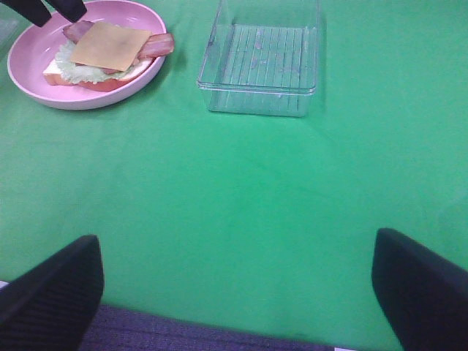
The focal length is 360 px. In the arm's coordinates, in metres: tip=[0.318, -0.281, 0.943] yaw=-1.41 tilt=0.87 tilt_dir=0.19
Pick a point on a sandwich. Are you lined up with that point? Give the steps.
Sandwich: pixel (103, 55)
Where the gripper would land if lowered vertically: (235, 322)
Gap right in the picture ≈ -0.154 m
Gap up in the picture ≈ 0.293 m
Picture right, in the arm's axes = (cos(yaw), sin(yaw)) = (cos(-1.41), sin(-1.41)) = (0.160, -0.987)
Picture up, in the arm's axes = (-sin(yaw), cos(yaw)) = (0.987, 0.160)
Move = gap right × picture right + gap up × picture up = -0.154 × (0.160, -0.987) + 0.293 × (0.987, 0.160) = (0.265, 0.199) m
Target = tip + move = (0.318, -0.281) + (0.265, 0.199) = (0.583, -0.082) m
Distance to move = √(0.265² + 0.199²) = 0.331 m
Lined up (within 0.02 m)? 0.331 ≥ 0.02, so no
